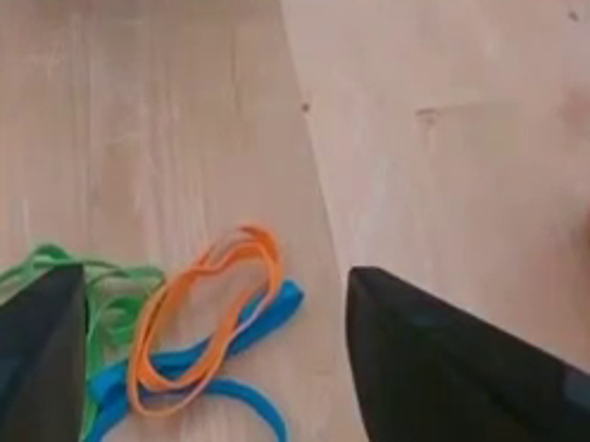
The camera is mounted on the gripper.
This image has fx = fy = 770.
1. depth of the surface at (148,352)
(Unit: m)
About 0.258 metres from the camera.
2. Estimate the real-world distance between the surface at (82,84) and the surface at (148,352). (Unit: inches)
The distance is about 5.6 inches.
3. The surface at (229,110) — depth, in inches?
Somewhere near 13.2 inches.
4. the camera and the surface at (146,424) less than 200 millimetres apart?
no
